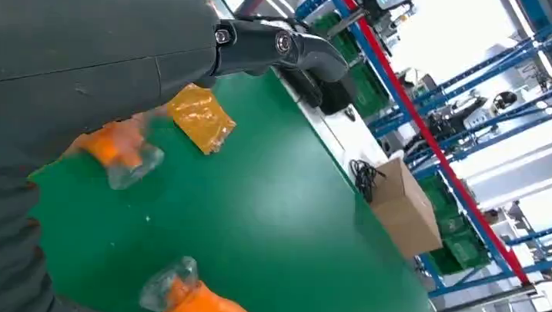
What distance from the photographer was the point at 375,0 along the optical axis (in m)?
3.29

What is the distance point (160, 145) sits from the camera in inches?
17.33

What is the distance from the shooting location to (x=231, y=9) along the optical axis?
882 millimetres

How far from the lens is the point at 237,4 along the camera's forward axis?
3.060 ft
